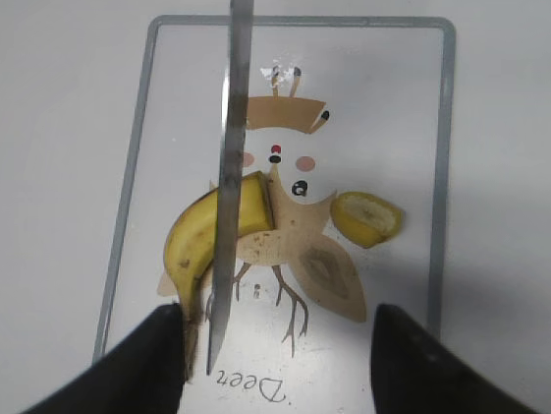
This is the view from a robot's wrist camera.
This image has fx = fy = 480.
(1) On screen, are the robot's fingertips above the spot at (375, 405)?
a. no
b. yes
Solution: b.
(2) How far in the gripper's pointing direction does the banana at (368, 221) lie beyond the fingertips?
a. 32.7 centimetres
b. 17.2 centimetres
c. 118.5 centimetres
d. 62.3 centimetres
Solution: b.
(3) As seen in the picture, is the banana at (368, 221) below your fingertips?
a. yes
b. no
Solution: b.
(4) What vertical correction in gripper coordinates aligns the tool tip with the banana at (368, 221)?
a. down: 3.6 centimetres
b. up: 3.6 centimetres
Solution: a.
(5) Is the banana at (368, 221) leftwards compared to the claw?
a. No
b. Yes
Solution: a.
